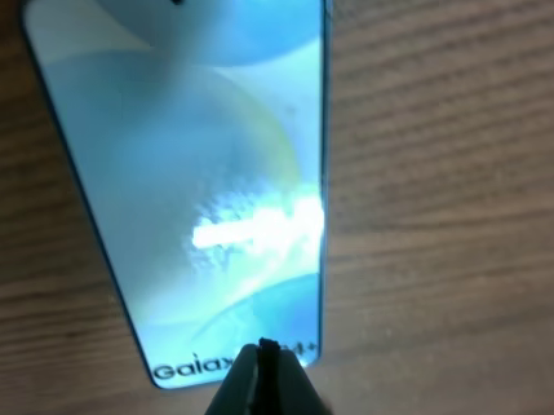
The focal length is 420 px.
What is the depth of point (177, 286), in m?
0.15
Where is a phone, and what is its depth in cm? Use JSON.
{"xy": [184, 179], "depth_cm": 12.4}
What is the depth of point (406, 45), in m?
0.12
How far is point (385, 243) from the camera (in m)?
0.17
